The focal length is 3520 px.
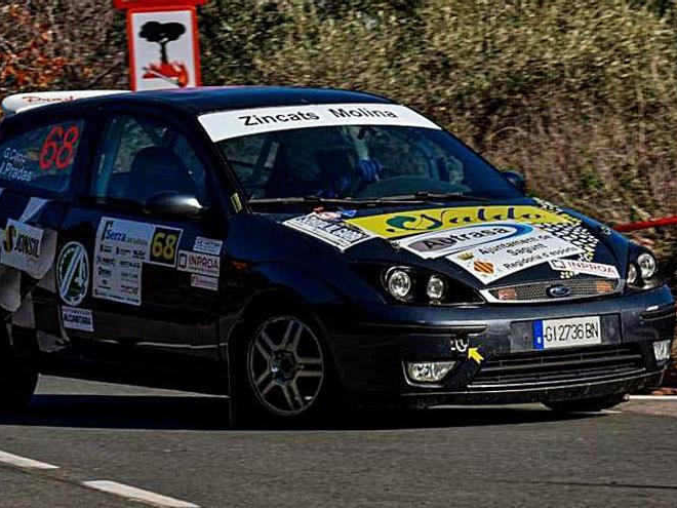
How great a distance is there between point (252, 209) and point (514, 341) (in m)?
1.84

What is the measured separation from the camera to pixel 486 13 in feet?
107

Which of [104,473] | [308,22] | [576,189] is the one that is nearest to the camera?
[104,473]

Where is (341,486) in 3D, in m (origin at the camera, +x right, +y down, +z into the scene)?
(0.01, 0.88, 13.24)

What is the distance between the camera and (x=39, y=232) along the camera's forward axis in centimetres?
1816

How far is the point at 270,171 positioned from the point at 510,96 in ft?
48.9

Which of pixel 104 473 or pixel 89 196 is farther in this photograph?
pixel 89 196

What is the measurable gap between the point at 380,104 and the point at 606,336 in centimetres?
331

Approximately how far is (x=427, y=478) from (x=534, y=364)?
1.90 m

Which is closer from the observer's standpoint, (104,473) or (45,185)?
(104,473)

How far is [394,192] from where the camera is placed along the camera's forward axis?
55.4 ft

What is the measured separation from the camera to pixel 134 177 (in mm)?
17503

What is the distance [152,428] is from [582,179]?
9.53 metres

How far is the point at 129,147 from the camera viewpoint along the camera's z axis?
17982 millimetres

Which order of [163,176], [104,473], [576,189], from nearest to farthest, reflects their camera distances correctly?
[104,473] → [163,176] → [576,189]

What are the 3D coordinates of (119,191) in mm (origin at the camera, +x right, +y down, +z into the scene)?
(-1096, -313, 17601)

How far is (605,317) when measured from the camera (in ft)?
50.5

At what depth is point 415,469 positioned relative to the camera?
13880 millimetres

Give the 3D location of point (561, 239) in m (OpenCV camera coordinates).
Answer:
(1.00, -0.06, 15.80)

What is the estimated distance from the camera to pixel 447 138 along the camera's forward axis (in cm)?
1858

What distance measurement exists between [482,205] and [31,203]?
2.88 m

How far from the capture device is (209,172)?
16.9 metres
